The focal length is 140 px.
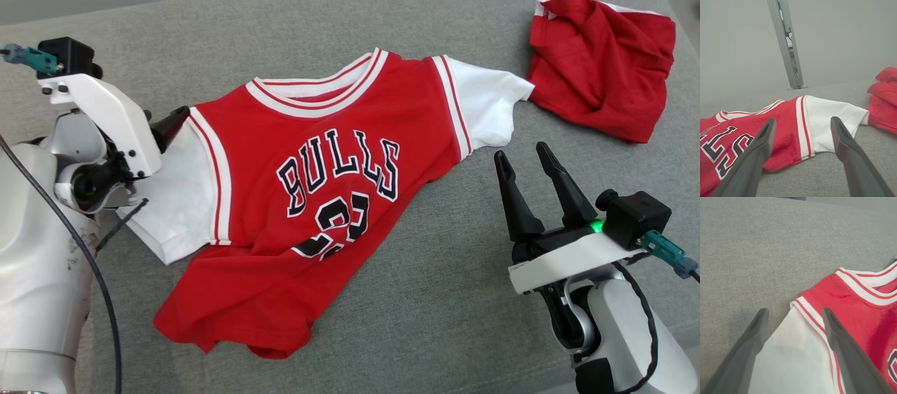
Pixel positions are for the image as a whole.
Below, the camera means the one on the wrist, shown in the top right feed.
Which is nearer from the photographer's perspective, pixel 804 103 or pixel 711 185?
pixel 711 185

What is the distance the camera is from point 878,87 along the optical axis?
0.680ft

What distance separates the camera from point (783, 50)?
57.8 cm

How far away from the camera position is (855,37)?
19.91 inches

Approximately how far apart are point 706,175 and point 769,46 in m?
0.517

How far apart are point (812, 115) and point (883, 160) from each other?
0.377ft

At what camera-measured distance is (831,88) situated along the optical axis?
349mm

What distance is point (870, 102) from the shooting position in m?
0.213

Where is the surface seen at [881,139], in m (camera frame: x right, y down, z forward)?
(0.117, 0.059, 0.187)

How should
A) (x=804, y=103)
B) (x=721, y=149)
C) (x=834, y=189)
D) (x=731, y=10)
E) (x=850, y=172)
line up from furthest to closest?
(x=731, y=10), (x=804, y=103), (x=721, y=149), (x=834, y=189), (x=850, y=172)

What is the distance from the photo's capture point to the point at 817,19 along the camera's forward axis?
0.499 m

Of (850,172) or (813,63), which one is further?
(813,63)

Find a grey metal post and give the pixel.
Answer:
(786, 46)

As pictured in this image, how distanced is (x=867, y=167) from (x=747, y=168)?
59 mm

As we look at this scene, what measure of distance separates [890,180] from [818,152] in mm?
90

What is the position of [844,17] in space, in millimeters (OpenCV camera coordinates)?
(169, -296, 479)

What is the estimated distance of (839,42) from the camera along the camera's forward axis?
52.5cm

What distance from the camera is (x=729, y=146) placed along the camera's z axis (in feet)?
0.620
